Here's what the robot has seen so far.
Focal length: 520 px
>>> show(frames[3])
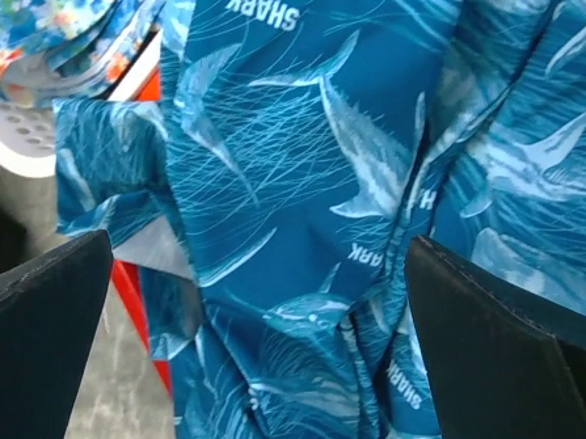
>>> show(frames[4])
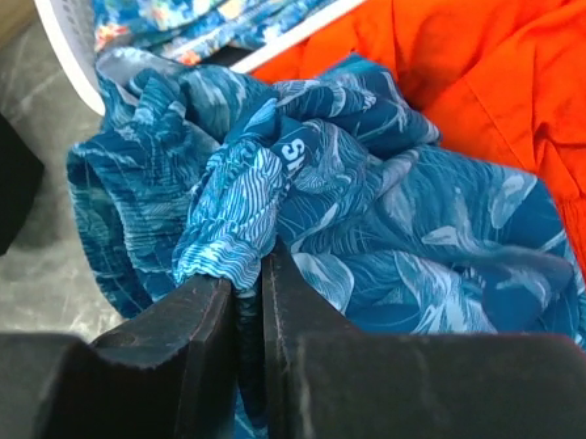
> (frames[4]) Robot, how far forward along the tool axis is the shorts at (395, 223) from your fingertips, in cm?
around 2.8 cm
